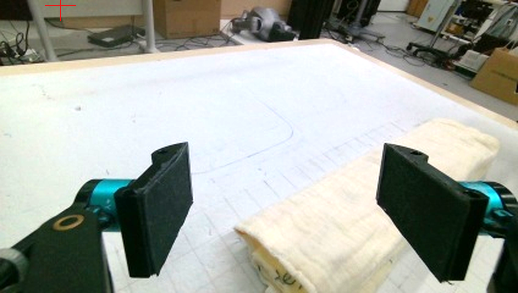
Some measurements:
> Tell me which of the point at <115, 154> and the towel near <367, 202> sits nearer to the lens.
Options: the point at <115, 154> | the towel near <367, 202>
the towel near <367, 202>
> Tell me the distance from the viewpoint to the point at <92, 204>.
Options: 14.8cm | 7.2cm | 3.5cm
7.2cm
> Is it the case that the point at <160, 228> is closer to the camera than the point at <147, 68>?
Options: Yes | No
Yes
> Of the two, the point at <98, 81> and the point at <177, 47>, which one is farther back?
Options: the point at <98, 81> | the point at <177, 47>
the point at <177, 47>
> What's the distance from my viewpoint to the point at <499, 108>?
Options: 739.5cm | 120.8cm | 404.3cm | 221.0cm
221.0cm
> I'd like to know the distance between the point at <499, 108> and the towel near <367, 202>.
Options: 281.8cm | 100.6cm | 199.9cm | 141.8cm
281.8cm
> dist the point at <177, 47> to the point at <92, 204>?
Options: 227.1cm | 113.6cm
227.1cm
